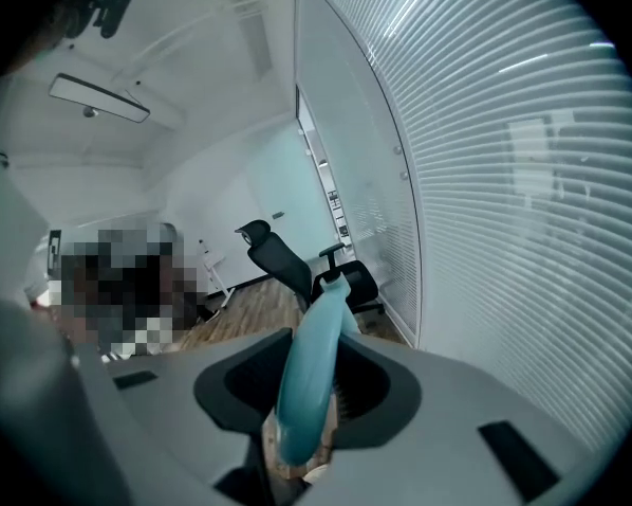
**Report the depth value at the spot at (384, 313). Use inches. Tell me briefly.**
From the lens, the spot at (384, 313) is about 51.7in away.

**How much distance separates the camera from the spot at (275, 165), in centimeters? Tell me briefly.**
The estimated depth of the spot at (275, 165) from the camera is 223.3cm.

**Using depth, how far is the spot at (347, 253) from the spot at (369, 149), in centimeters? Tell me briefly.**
The direct distance between the spot at (347, 253) and the spot at (369, 149) works out to 208.1cm.

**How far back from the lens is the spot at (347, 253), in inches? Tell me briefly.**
In camera coordinates, the spot at (347, 253) has a depth of 106.6in.

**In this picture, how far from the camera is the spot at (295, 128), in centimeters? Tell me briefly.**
From where the picture was taken, the spot at (295, 128) is about 208.8cm away.

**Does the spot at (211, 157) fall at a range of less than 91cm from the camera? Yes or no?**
no

